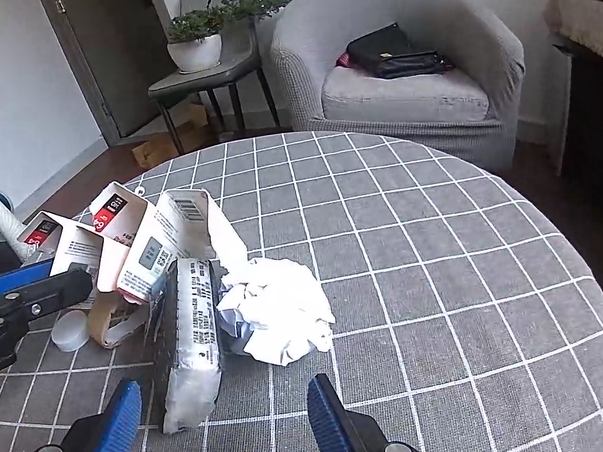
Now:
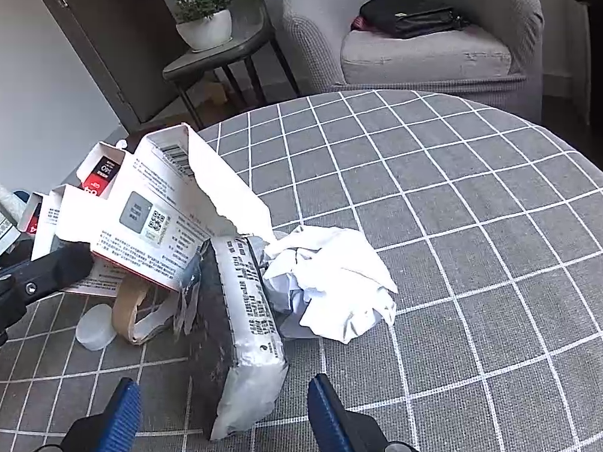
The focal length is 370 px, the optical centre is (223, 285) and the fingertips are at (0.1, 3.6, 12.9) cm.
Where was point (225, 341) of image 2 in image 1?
[171, 347]
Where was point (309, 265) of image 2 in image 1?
[253, 302]
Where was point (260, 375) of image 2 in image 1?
[196, 377]
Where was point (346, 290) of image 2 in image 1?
[285, 322]
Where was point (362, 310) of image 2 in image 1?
[298, 339]
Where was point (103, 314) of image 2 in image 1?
[78, 320]
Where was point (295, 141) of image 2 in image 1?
[265, 176]
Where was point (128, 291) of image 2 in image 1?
[104, 301]
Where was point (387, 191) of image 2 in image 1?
[342, 229]
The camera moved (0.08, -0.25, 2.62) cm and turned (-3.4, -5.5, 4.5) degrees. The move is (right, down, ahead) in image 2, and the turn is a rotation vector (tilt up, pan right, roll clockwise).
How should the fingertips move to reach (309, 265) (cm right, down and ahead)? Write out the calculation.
Match in image 1: (253, 302)
Lens distortion: too large to triangulate
Depth by eye ≈ 14.4 cm
Right of the camera = (x - centre x) * depth / focal length = (309 - 223) * 14.4 / 370 = 3.3 cm
Down from the camera = (y - centre y) * depth / focal length = (265 - 285) * 14.4 / 370 = -0.8 cm
From the fingertips = (right, down, depth) - fingertips = (3.3, -0.8, 14.4) - (0.1, 3.6, 12.9) = (3.2, -4.4, 1.5) cm
Would closing now pinch that exact spot? no
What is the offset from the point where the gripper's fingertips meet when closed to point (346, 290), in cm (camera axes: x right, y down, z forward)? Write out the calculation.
Match in image 1: (285, 322)
Lens distortion: too large to triangulate
Depth by eye ≈ 13.8 cm
Right of the camera ≈ 4.8 cm
Down from the camera ≈ 0.2 cm
From the fingertips = (right, down, depth) - fingertips = (4.8, 0.2, 13.8) - (0.1, 3.6, 12.9) = (4.7, -3.4, 0.9) cm
Would closing now pinch that exact spot? no
